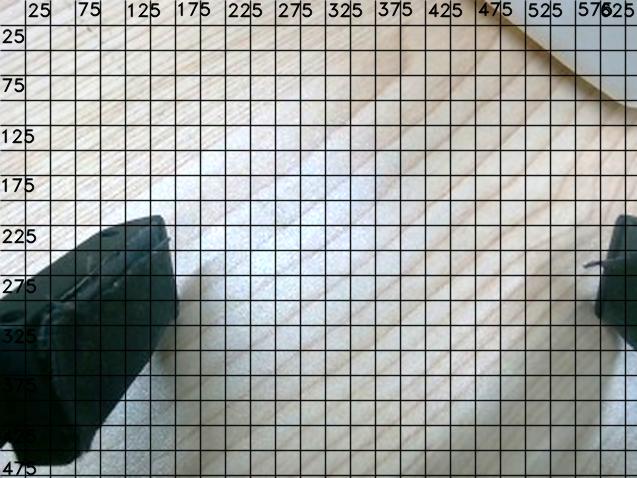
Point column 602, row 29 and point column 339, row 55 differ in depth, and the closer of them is point column 602, row 29.
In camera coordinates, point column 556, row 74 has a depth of 141 mm.
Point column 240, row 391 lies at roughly 106 mm from the camera.
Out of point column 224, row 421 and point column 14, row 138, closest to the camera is point column 224, row 421.
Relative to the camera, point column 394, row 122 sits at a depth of 135 mm.
